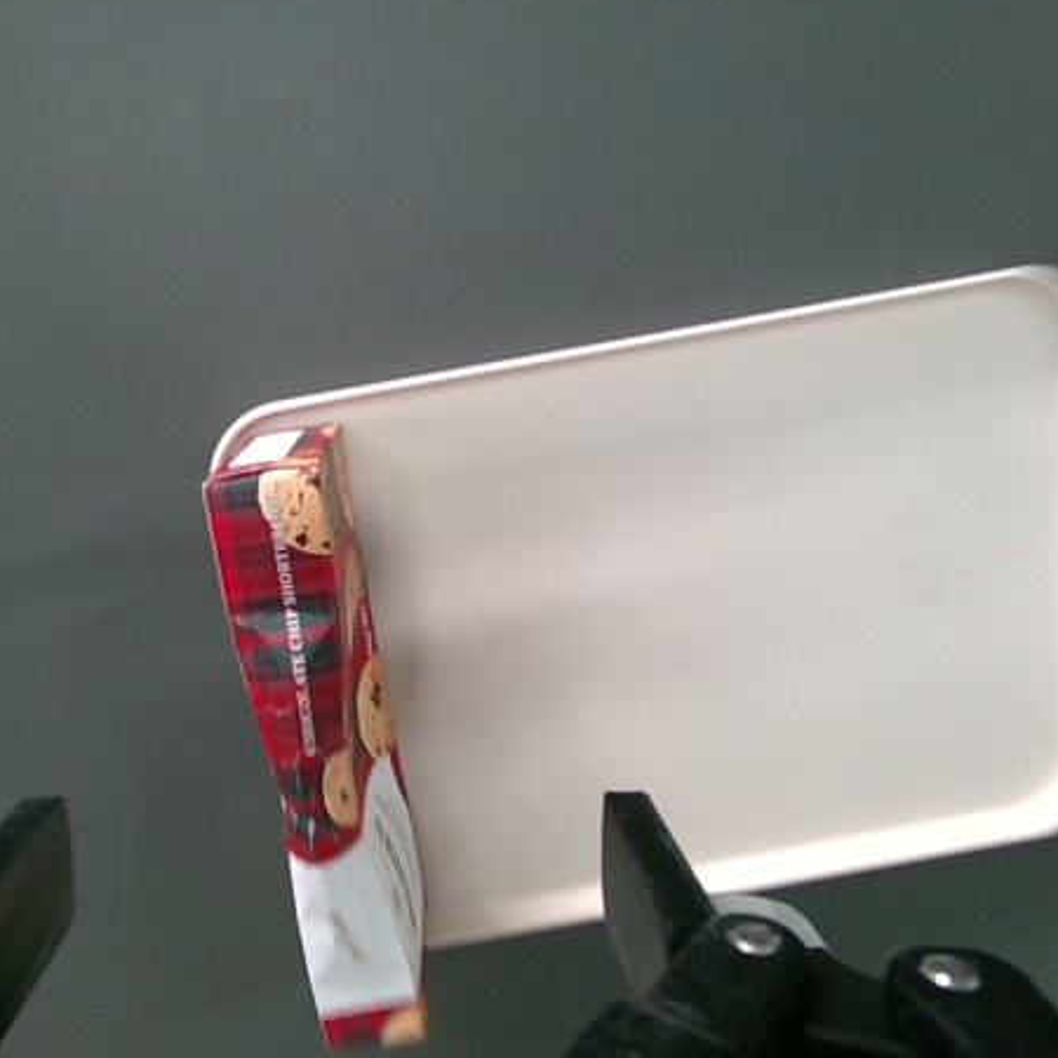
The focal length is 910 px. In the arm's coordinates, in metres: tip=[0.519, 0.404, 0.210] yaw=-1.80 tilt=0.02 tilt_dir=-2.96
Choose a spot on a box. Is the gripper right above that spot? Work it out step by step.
Box: at (318, 751)
Going straight down, the gripper lands at: (347, 651)
Error right in the picture ≈ -0.008 m
Error up in the picture ≈ -0.026 m
Picture right, in the arm's axes = (cos(yaw), sin(yaw)) = (cos(-1.80), sin(-1.80)) = (-0.227, -0.974)
Picture up, in the arm's axes = (-sin(yaw), cos(yaw)) = (0.974, -0.227)
Move = error right * picture right + error up * picture up = -0.008 * (-0.227, -0.974) + (-0.026) * (0.974, -0.227) = (-0.024, 0.014) m
Goal = tip + move = (0.519, 0.404) + (-0.024, 0.014) = (0.495, 0.418) m
Distance to move = sqrt((-0.024)^2 + 0.014^2) = 0.028 m
Lined up (within 0.02 m)? 0.028 >= 0.02, so no
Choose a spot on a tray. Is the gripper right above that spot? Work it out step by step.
Tray: at (765, 614)
Going straight down, the gripper lands at: (347, 651)
Error right in the picture ≈ 0.155 m
Error up in the picture ≈ -0.025 m (as if seen from straight overhead; perspective puts the point's pixel above the landing spot)
Picture right, in the arm's axes = (cos(yaw), sin(yaw)) = (cos(-1.80), sin(-1.80)) = (-0.227, -0.974)
Picture up, in the arm's axes = (-sin(yaw), cos(yaw)) = (0.974, -0.227)
Move = error right * picture right + error up * picture up = 0.155 * (-0.227, -0.974) + (-0.025) * (0.974, -0.227) = (-0.060, -0.145) m
Goal = tip + move = (0.519, 0.404) + (-0.060, -0.145) = (0.459, 0.259) m
Distance to move = sqrt((-0.060)^2 + (-0.145)^2) = 0.157 m
Lined up (within 0.02 m)? 0.157 >= 0.02, so no
